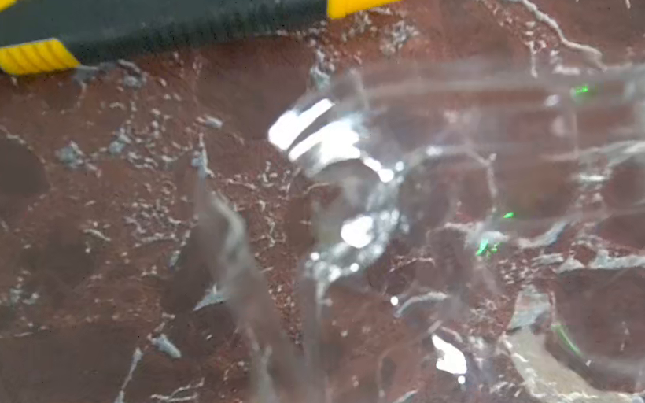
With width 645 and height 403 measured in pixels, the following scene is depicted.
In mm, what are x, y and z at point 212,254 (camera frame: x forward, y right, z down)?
(155, -32, 16)

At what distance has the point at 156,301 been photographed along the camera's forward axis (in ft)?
0.498

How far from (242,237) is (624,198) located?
117 millimetres

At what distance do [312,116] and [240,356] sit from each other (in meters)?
0.069

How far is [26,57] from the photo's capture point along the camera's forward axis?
145mm

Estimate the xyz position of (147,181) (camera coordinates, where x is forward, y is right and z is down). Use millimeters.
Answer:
(156, -51, -4)

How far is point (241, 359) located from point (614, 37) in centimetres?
14.5

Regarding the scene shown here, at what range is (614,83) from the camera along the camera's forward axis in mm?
168

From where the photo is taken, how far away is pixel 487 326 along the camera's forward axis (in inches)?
6.16

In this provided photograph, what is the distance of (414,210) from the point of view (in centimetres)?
15.9

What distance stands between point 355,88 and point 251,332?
74 millimetres

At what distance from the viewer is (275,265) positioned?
0.155 meters

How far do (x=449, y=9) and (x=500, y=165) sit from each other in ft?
0.152

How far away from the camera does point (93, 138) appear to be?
157 millimetres

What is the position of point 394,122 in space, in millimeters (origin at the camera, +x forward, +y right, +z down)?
(162, 21, -21)

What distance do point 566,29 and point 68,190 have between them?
0.155m

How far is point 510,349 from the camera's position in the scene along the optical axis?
0.156m

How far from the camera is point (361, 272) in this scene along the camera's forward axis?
15.6 centimetres
